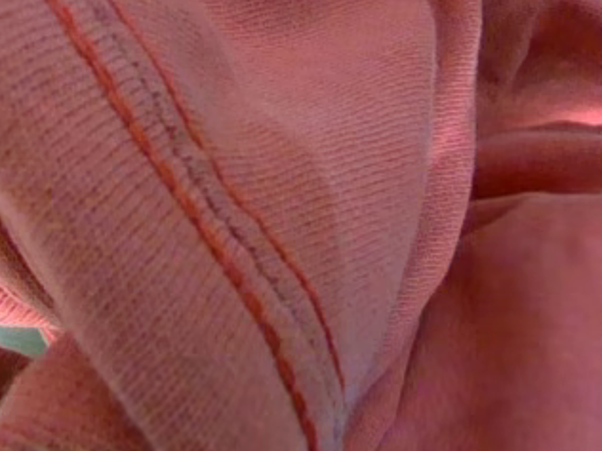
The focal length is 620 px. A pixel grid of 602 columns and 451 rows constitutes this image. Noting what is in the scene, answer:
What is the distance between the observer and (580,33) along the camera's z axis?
17.2cm

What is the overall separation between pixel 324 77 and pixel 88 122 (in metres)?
0.044

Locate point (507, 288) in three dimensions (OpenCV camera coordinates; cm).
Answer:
(4.5, 1.4, 14.1)

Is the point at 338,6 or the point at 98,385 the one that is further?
the point at 338,6

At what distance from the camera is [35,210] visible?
6.1cm

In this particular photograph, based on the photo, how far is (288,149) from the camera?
84mm

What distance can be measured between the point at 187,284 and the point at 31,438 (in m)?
0.023

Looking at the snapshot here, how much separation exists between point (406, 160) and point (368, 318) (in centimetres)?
2.6

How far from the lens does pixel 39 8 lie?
0.063 meters

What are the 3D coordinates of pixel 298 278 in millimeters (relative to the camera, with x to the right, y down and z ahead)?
(-1, 7, 77)

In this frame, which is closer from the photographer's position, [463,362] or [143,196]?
[143,196]

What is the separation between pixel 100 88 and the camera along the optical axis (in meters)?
0.065

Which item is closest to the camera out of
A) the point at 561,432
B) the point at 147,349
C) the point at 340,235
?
the point at 147,349

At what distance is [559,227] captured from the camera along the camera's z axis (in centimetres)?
14.4

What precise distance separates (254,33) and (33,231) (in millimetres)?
50

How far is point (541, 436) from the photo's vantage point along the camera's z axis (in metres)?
0.128

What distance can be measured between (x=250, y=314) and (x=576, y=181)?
0.115 m

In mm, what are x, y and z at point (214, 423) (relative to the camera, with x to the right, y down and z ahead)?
(-9, 21, 65)

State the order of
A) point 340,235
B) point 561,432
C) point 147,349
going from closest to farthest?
point 147,349 < point 340,235 < point 561,432

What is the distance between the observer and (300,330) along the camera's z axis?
0.245ft

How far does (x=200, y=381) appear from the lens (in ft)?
0.215

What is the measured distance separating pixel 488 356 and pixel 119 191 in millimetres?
99

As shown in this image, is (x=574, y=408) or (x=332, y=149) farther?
(x=574, y=408)
